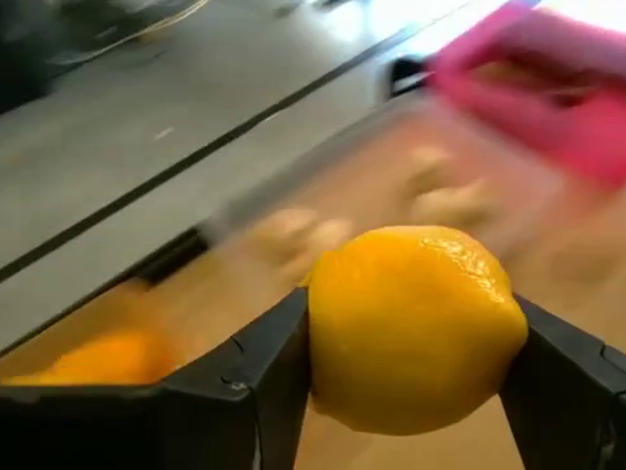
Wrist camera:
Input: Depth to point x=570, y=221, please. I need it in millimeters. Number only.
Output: 379
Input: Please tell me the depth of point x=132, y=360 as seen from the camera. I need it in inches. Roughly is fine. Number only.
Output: 13
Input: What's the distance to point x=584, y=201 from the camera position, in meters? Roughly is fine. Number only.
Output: 0.39
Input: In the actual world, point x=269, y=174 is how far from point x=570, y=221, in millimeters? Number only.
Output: 294
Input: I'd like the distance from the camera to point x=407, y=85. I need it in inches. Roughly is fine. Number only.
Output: 20
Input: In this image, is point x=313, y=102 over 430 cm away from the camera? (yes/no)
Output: no
